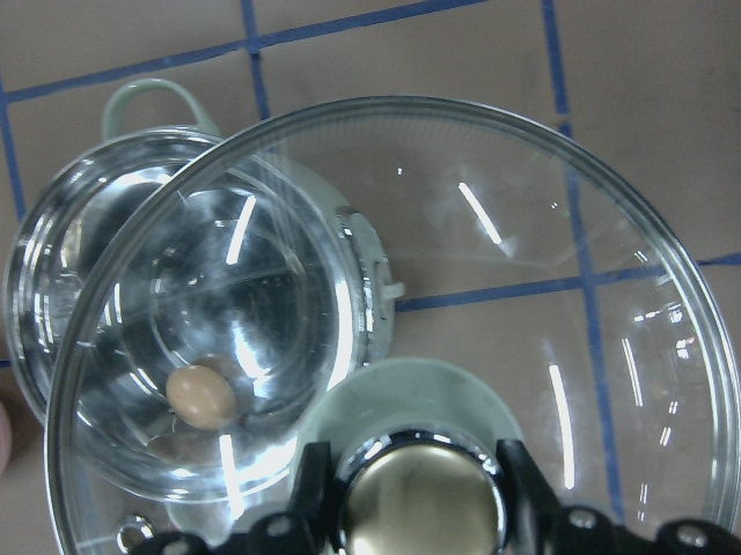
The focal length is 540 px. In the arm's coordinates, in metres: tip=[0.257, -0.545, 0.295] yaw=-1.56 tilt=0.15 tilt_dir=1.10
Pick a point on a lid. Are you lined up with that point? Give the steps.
Lid: pixel (551, 286)
Spot straight below the gripper: (413, 474)
Offset right in the picture ≈ 0.093 m
Offset up in the picture ≈ 0.043 m
Picture right, in the arm's axes = (cos(yaw), sin(yaw)) = (cos(-1.56), sin(-1.56)) = (0.011, -1.000)
Picture up, in the arm's axes = (-sin(yaw), cos(yaw)) = (1.000, 0.011)
Move = offset right × picture right + offset up × picture up = 0.093 × (0.011, -1.000) + 0.043 × (1.000, 0.011) = (0.044, -0.093) m
New position = tip + move = (0.257, -0.545) + (0.044, -0.093) = (0.301, -0.638) m
Distance to move = √(0.044² + (-0.093)²) = 0.103 m
Lined up (within 0.02 m)? 0.103 ≥ 0.02, so no
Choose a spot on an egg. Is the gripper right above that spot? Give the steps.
Egg: pixel (202, 398)
Spot straight below the gripper: (413, 474)
Offset right in the picture ≈ -0.153 m
Offset up in the picture ≈ -0.024 m, after correcting for the viewing angle (in raw pixels, the point is above the landing spot)
Picture right, in the arm's axes = (cos(yaw), sin(yaw)) = (cos(-1.56), sin(-1.56)) = (0.011, -1.000)
Picture up, in the arm's axes = (-sin(yaw), cos(yaw)) = (1.000, 0.011)
Move = offset right × picture right + offset up × picture up = -0.153 × (0.011, -1.000) + (-0.024) × (1.000, 0.011) = (-0.026, 0.153) m
New position = tip + move = (0.257, -0.545) + (-0.026, 0.153) = (0.231, -0.392) m
Distance to move = √((-0.026)² + 0.153²) = 0.155 m
Lined up (within 0.02 m)? 0.155 ≥ 0.02, so no
